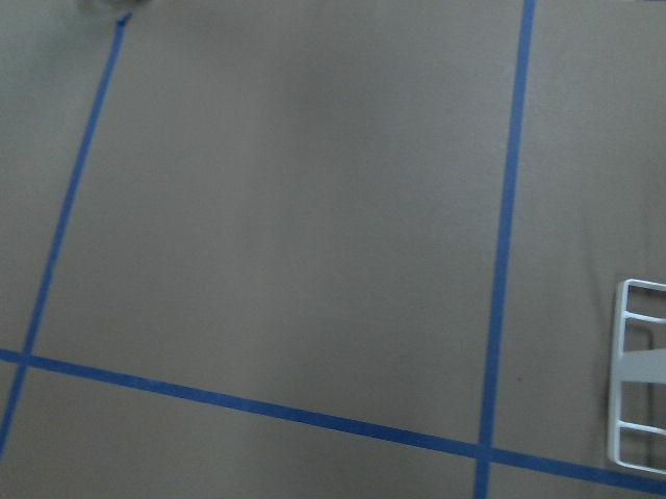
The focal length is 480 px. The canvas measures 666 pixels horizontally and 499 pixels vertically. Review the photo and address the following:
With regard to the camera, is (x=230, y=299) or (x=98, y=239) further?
(x=98, y=239)

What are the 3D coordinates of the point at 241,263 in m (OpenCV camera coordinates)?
(-0.080, 0.013, 0.415)

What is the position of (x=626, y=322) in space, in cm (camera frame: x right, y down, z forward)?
(21.7, 5.6, 35.6)

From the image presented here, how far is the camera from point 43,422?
0.405 meters

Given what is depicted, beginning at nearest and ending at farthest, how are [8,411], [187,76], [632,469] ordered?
[632,469]
[8,411]
[187,76]

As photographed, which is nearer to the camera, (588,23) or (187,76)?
(588,23)

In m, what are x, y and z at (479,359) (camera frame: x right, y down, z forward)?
(0.111, 0.085, 0.368)

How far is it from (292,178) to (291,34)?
150mm

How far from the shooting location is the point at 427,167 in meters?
0.413

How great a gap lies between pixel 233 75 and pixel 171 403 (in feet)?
1.003

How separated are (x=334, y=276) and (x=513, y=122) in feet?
0.664

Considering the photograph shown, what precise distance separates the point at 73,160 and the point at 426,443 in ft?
1.348

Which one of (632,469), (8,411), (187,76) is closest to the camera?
(632,469)

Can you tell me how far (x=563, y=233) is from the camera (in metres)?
0.383

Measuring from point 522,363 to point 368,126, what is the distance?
0.236 metres

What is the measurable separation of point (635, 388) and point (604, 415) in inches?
1.18

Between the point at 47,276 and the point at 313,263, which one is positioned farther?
the point at 47,276

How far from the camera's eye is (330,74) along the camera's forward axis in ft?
1.477

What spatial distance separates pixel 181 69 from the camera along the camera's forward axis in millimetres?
476

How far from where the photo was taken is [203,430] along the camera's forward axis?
0.384 meters

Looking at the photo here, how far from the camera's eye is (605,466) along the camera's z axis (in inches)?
13.26

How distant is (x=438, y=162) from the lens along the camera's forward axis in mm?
413

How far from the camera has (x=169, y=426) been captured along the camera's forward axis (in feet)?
1.276
